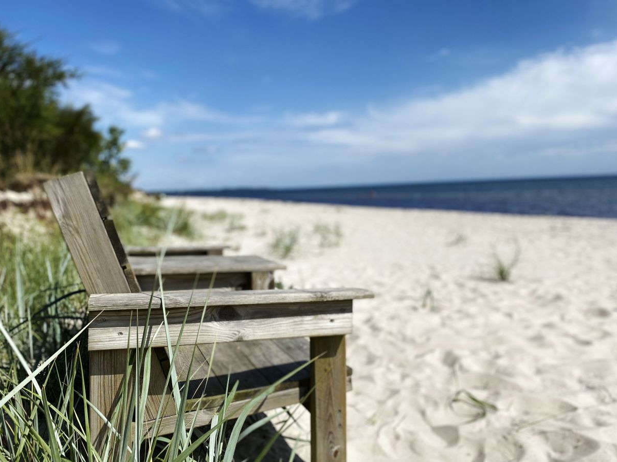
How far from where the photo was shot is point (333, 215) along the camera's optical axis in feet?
52.1

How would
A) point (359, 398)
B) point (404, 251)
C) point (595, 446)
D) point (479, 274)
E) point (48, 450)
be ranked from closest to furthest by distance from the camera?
point (48, 450), point (595, 446), point (359, 398), point (479, 274), point (404, 251)

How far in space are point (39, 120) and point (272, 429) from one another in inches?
305

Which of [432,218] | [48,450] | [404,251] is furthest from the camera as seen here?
[432,218]

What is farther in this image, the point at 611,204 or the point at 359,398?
the point at 611,204

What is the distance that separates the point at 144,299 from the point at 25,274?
177 centimetres

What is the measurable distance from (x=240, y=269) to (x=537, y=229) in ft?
31.4

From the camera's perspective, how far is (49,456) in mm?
1154

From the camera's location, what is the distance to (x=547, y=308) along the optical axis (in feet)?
12.4

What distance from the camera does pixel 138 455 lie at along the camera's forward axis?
107 cm

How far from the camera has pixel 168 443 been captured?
127 cm

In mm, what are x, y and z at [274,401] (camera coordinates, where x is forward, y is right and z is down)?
(1557, -118, 588)

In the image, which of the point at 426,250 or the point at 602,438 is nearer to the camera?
the point at 602,438

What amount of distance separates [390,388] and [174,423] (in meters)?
1.46

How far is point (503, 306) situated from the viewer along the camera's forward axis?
3.87m

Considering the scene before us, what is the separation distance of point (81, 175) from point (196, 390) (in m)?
0.75

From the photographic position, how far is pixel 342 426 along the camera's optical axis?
1577 millimetres

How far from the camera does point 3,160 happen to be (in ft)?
23.1

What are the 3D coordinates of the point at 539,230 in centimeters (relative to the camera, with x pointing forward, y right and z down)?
(989, 504, -2)

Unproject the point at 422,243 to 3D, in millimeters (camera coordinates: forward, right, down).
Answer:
(8231, 2084, 221)

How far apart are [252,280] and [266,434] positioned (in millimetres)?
769

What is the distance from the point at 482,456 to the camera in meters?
1.86
